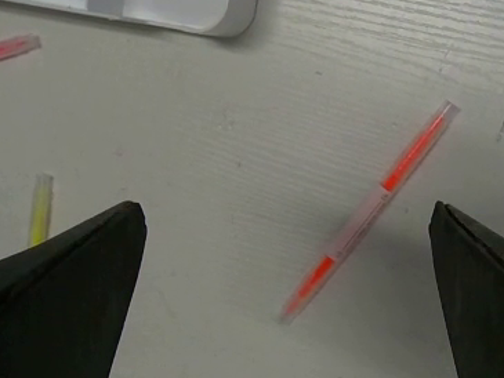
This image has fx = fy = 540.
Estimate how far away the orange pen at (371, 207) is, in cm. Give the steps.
True size ≈ 15.3 cm
Opposite edges: (283, 320), (453, 104)
Size in pixels = √((453 − 283)² + (320 − 104)²) = 275 px
Distance = focal length × true size ÷ size in pixels = 540 × 15.3 ÷ 275 = 30.0 cm
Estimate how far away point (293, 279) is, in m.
0.305
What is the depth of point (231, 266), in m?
0.314
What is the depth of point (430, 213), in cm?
27.9
